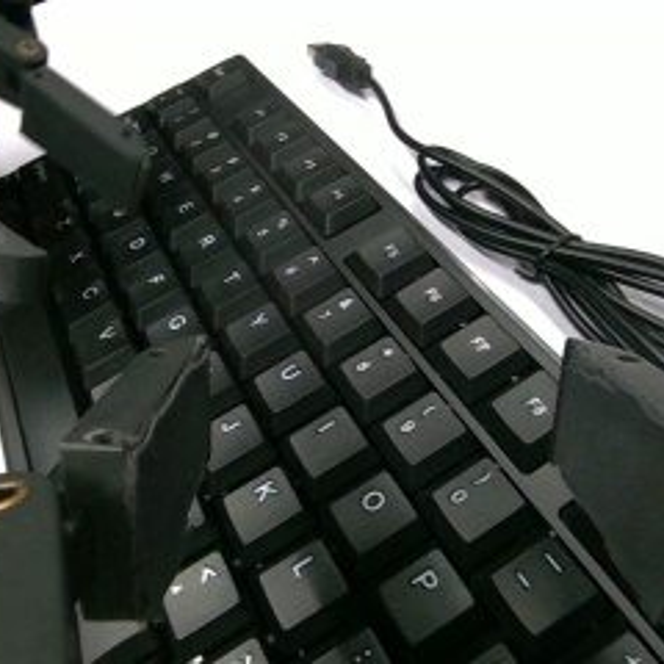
The width across one of the keys works out to 1.7 cm.
